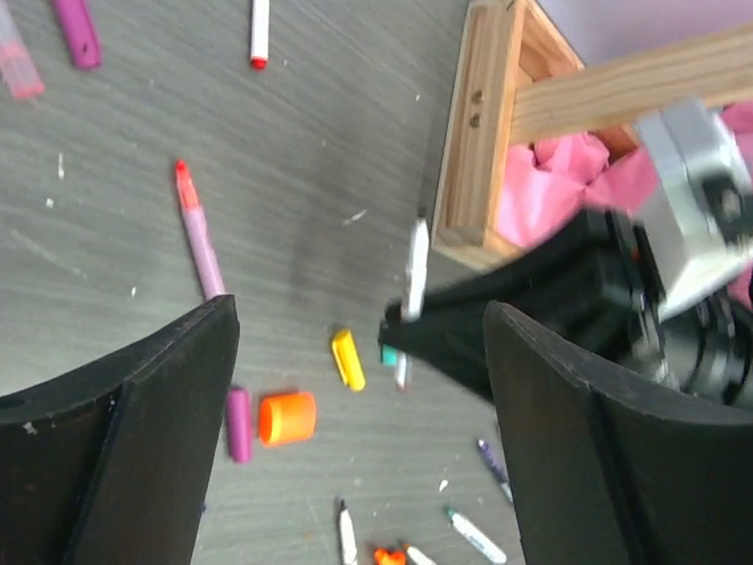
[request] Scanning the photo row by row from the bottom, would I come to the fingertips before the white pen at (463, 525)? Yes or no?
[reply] no
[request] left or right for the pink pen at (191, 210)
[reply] left
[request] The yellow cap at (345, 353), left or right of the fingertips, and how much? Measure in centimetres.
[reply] left: 1.3 cm
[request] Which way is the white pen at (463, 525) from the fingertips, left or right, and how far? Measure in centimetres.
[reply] right: 8.5 cm
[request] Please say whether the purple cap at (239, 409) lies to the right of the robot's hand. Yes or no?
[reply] no
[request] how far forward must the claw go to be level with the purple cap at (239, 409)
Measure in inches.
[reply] 1.2 in
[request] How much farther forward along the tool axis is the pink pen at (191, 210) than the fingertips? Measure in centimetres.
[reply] 10.5 cm
